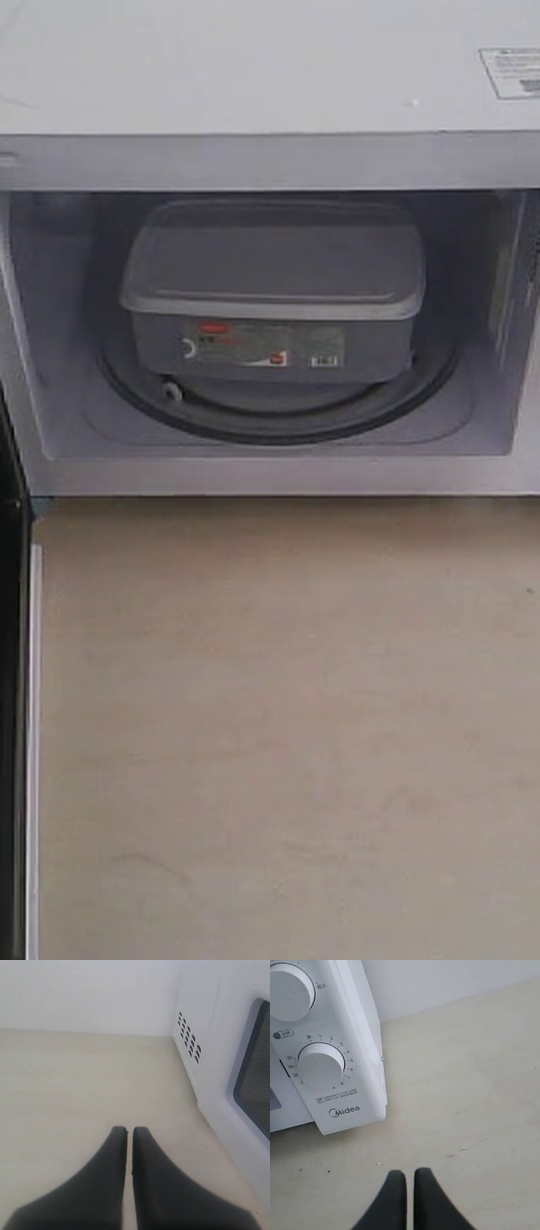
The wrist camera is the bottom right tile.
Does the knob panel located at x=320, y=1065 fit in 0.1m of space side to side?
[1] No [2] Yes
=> 2
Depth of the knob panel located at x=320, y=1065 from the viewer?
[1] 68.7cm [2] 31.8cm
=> 2
